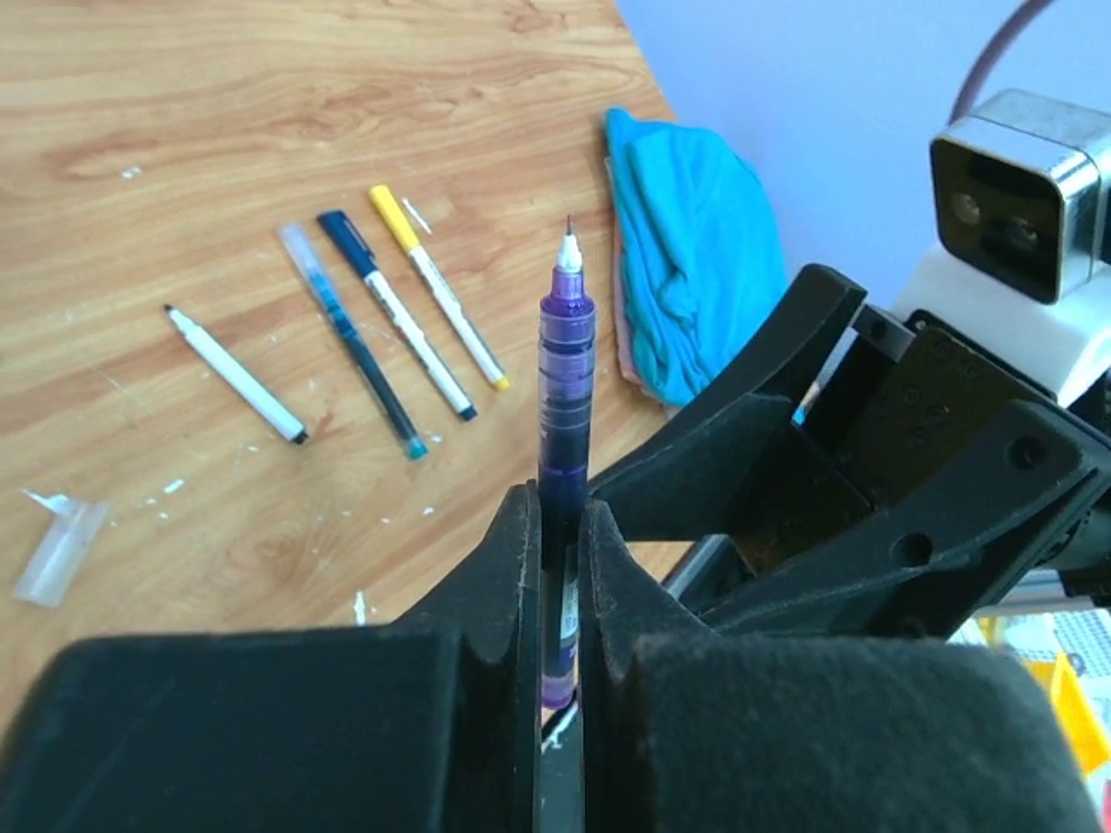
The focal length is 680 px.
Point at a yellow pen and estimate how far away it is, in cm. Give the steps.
Pixel: (384, 200)
Edge pixels: (375, 188), (505, 387)
Span in pixels = √((505 - 375)² + (387 - 188)²) = 238 px
Physical span ≈ 14.0 cm
Depth = focal length × physical span / span in pixels = 680 × 14.0 / 238 = 40.0 cm
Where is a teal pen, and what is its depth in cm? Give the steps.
Pixel: (295, 242)
Edge pixels: (286, 224), (417, 457)
Span in pixels = √((417 - 286)² + (457 - 224)²) = 267 px
Physical span ≈ 14.2 cm
Depth = focal length × physical span / span in pixels = 680 × 14.2 / 267 = 36.2 cm
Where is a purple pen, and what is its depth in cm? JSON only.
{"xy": [568, 308], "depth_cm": 11.0}
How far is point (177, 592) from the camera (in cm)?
28.2
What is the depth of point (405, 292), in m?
0.40
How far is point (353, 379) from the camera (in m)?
0.36
